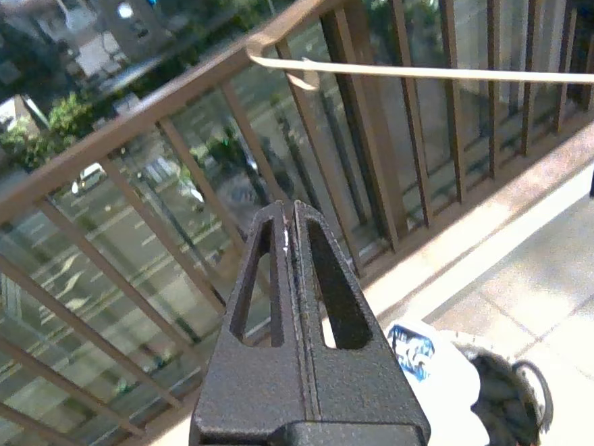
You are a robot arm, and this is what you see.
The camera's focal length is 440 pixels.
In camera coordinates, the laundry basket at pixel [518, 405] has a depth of 99.9 centimeters.
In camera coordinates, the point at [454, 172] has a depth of 134.5 centimeters.
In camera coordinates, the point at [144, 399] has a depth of 120.0 centimeters.
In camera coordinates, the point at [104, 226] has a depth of 85.7 centimeters.
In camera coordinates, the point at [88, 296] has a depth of 92.3 centimeters.
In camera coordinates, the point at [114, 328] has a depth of 100.5 centimeters.
